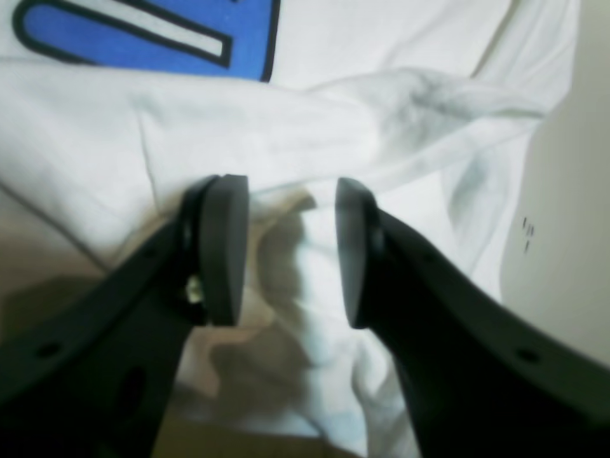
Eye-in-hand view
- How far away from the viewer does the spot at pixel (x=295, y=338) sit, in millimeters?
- The depth is 141 mm.
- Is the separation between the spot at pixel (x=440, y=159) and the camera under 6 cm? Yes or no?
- No
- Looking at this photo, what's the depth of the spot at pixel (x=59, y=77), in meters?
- Roughly 0.111 m.
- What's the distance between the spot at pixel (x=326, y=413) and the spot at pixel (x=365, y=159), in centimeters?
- I'd say 11.0 cm.
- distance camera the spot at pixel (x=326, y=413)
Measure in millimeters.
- 153 mm or so.
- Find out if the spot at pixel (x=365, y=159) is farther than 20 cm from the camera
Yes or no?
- No
